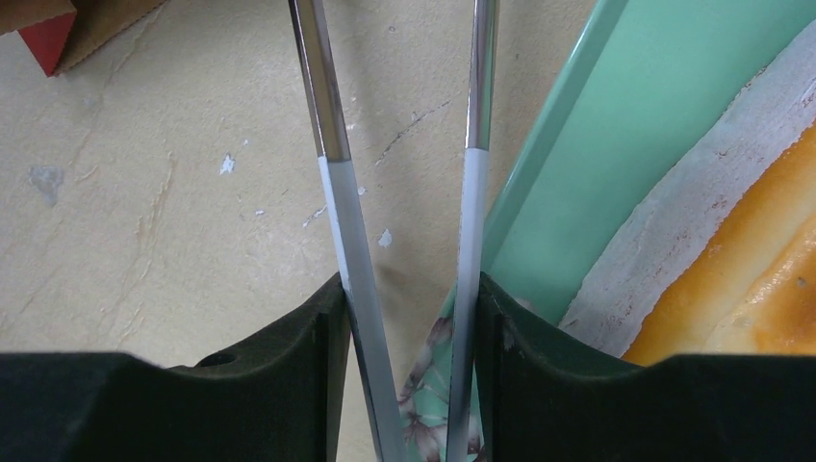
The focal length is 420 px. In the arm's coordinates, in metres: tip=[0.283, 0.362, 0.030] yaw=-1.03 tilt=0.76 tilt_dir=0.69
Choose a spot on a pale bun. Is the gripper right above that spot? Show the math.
Pale bun: at (698, 284)
Going straight down, the gripper lands at: (418, 270)
Offset right in the picture ≈ 0.082 m
Offset up in the picture ≈ 0.008 m (measured in the arm's xy plane; from this camera angle, the point appears below the landing spot)
Picture right, in the arm's axes = (cos(yaw), sin(yaw)) = (cos(-1.03), sin(-1.03)) = (0.515, -0.857)
Picture up, in the arm's axes = (-sin(yaw), cos(yaw)) = (0.857, 0.515)
Move = offset right · picture right + offset up · picture up = 0.082 · (0.515, -0.857) + 0.008 · (0.857, 0.515) = (0.049, -0.066) m
Target = tip + move = (0.283, 0.362) + (0.049, -0.066) = (0.332, 0.296) m
Length of the move = √(0.049² + (-0.066)²) = 0.082 m
Lined up (within 0.02 m)? 0.082 ≥ 0.02, so no
